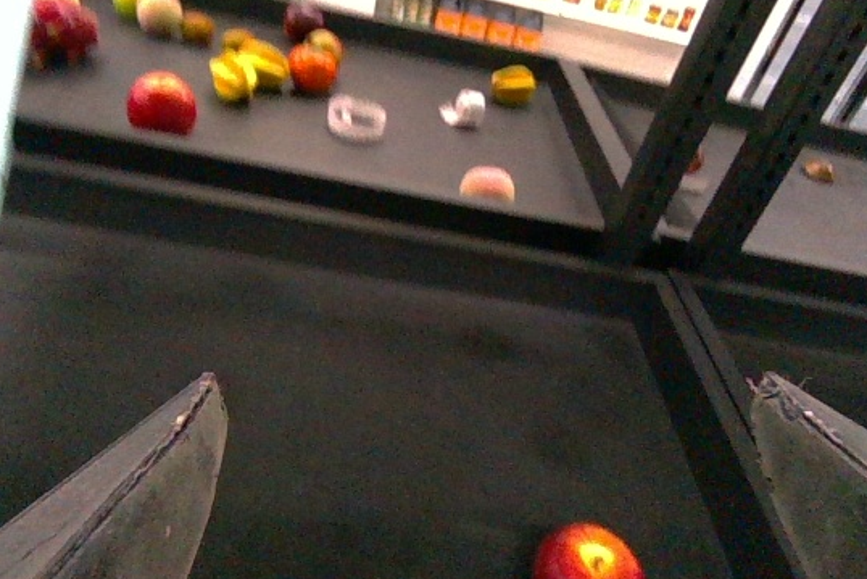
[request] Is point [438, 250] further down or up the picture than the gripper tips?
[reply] In the picture, point [438, 250] appears further up.
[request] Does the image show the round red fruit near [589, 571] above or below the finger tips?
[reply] The round red fruit near [589, 571] appears below the finger tips in the image.
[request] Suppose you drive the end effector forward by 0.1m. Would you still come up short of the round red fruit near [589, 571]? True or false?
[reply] true
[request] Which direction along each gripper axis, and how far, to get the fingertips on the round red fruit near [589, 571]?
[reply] Measured from the fingertips in the gripper frame, the round red fruit near [589, 571] lies 4.4in to the right, 14.6in down and 8.3in forward.
